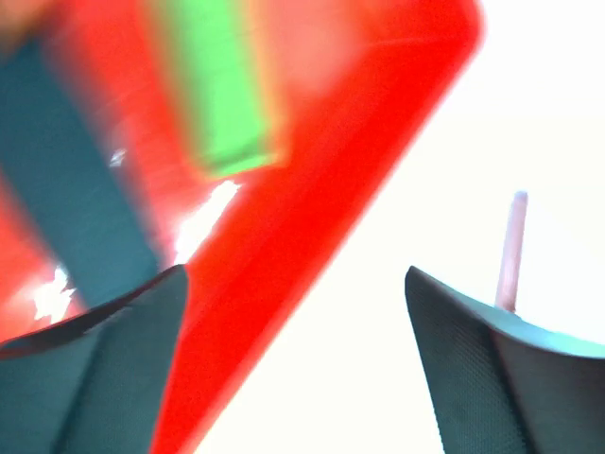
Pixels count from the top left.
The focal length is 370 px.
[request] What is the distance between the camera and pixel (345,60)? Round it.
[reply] Roughly 30 cm
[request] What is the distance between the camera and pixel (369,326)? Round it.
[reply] Roughly 41 cm
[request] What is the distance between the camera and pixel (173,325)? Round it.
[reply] Roughly 13 cm
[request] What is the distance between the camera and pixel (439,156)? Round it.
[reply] Roughly 39 cm
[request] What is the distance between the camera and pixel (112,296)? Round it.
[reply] Roughly 22 cm
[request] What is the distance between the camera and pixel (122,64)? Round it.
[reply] Roughly 21 cm
